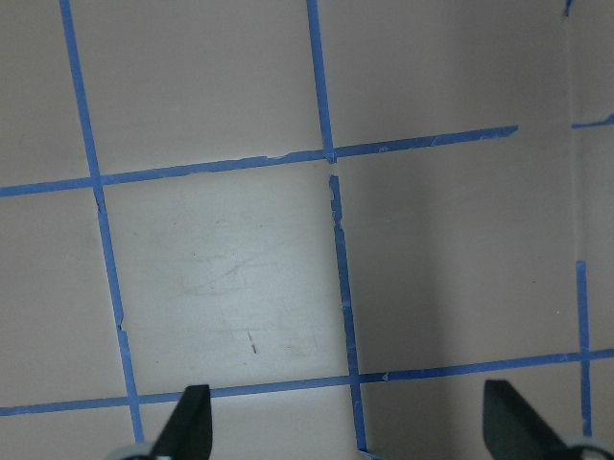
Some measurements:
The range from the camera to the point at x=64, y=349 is 480 millimeters.
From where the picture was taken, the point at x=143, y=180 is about 455 millimeters away.
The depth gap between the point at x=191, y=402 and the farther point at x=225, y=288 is 335 millimeters.
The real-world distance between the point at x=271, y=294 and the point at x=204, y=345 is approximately 91 millimeters.
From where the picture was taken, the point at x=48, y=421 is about 492 millimeters away.
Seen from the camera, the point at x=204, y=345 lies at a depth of 475 millimeters.
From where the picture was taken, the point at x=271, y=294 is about 466 millimeters away.
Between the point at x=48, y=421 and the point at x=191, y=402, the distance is 469 millimeters.
